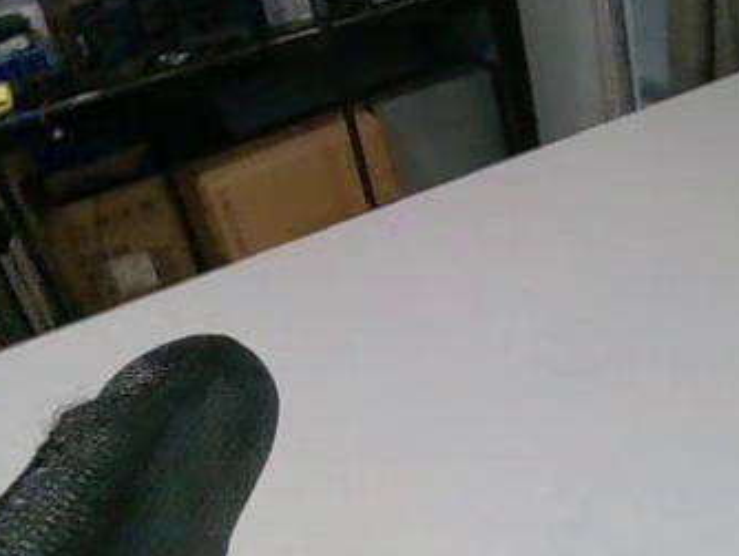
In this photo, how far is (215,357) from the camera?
0.306 ft

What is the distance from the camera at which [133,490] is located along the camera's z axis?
0.235 feet

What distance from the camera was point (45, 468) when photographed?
7.2cm

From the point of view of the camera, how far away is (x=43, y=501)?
68 millimetres

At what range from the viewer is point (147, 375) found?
0.287 feet

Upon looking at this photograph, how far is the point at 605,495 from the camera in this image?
413mm

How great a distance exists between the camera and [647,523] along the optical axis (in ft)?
1.27

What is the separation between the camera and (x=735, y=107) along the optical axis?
33.51 inches
